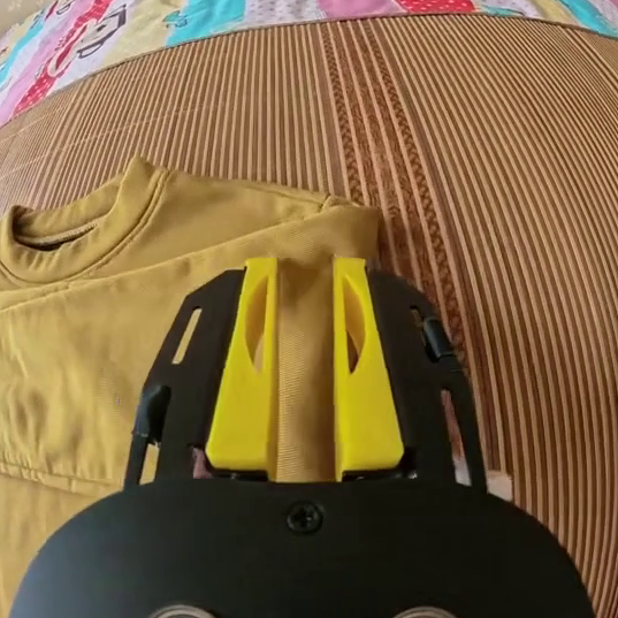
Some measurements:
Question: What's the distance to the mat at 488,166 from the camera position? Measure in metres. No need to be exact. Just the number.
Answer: 0.23

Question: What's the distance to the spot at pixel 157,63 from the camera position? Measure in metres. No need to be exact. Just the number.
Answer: 0.32

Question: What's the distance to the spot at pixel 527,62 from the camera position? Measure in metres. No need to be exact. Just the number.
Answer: 0.26

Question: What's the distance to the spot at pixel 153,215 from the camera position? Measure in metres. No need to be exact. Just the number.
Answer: 0.23

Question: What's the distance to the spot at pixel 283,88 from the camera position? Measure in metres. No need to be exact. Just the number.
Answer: 0.28

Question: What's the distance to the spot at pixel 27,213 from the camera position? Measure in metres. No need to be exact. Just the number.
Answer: 0.26

